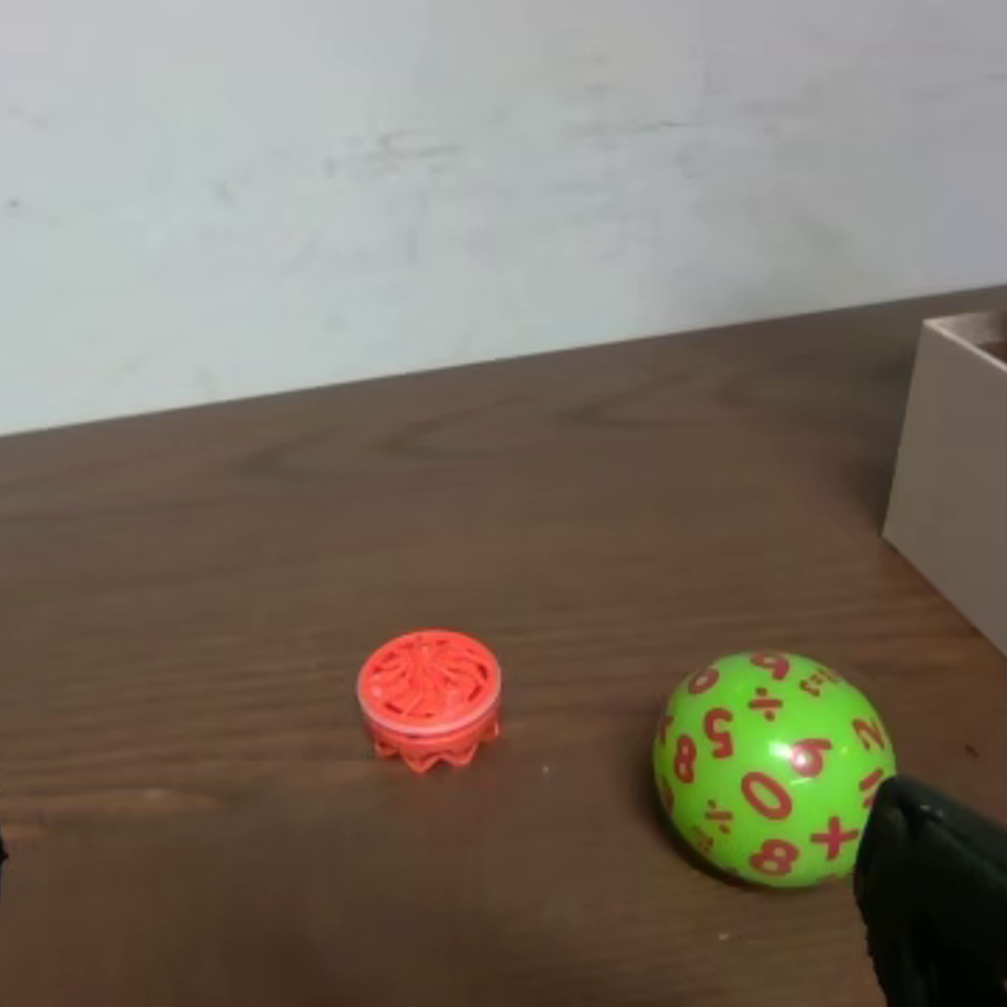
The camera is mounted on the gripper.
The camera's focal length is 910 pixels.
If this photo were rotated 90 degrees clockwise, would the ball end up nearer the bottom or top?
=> bottom
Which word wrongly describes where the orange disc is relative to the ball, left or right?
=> right
